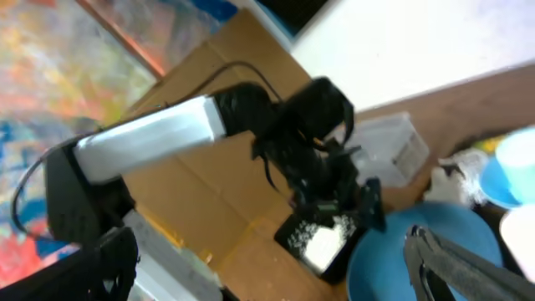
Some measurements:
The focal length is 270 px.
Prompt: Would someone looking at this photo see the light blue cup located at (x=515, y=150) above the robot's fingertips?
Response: Yes.

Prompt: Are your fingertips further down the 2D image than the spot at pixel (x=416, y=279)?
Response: No.

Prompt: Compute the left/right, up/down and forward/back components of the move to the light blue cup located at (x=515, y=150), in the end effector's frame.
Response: Right: 282 millimeters, down: 56 millimeters, forward: 206 millimeters.

